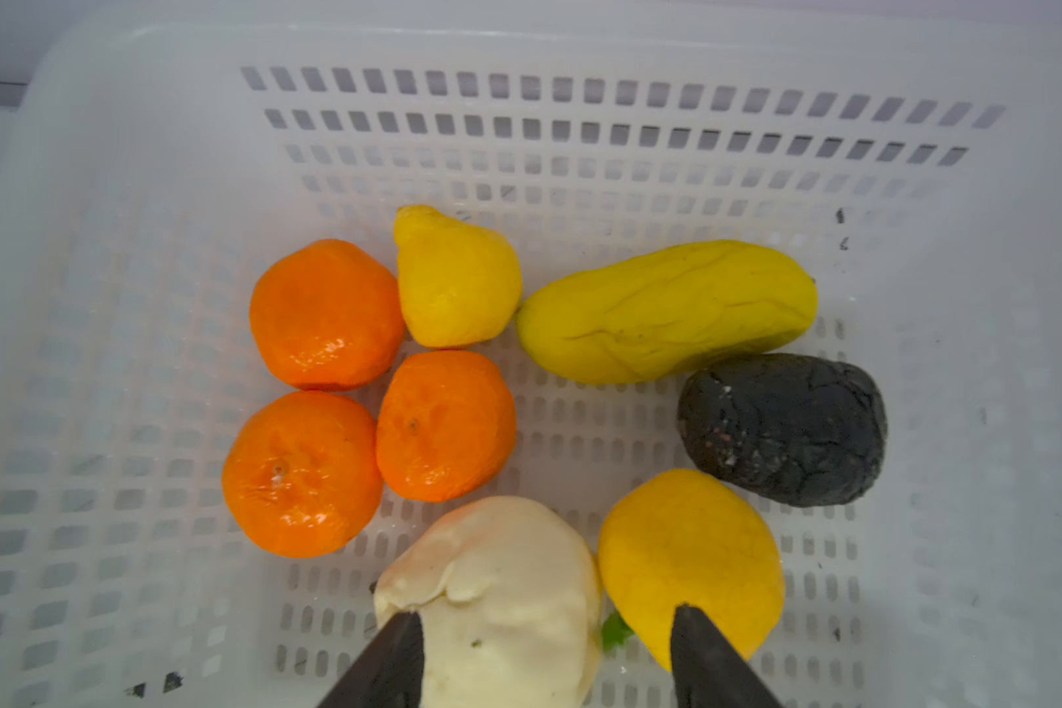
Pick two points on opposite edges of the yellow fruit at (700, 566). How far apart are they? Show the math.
True span ≈ 5.6 cm
Opposite edges: (628, 624), (761, 518)
Span in pixels = √((761 - 628)² + (624 - 518)²) = 170 px
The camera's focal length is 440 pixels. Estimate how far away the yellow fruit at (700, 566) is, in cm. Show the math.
Depth = focal length · true span / span in pixels = 440 · 5.6 / 170 = 14.5 cm
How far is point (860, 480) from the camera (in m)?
0.152
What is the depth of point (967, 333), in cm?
17.2
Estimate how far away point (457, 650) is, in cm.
12.8
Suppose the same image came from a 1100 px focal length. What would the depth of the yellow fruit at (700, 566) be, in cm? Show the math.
Depth = focal length · true span / span in pixels = 1100 · 5.6 / 170 = 36.2 cm
